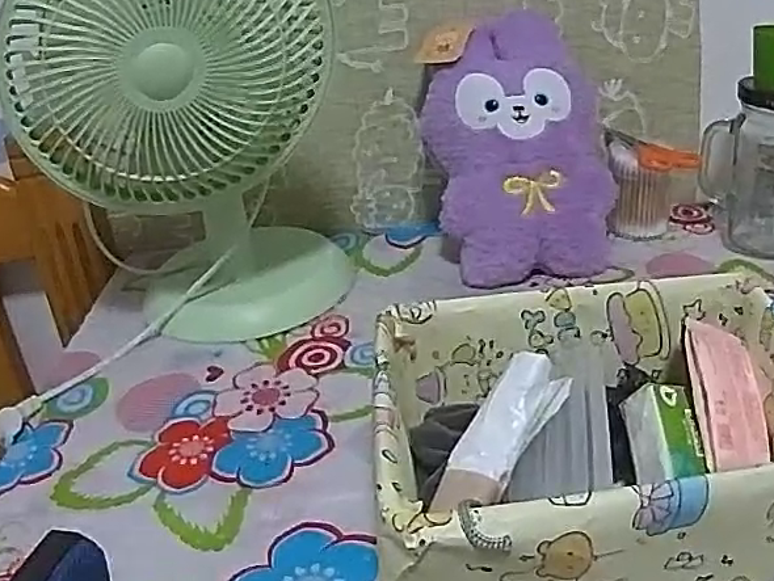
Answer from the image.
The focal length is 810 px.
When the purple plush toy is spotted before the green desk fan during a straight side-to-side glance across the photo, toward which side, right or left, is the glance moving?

Left.

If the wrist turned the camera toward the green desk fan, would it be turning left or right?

Left.

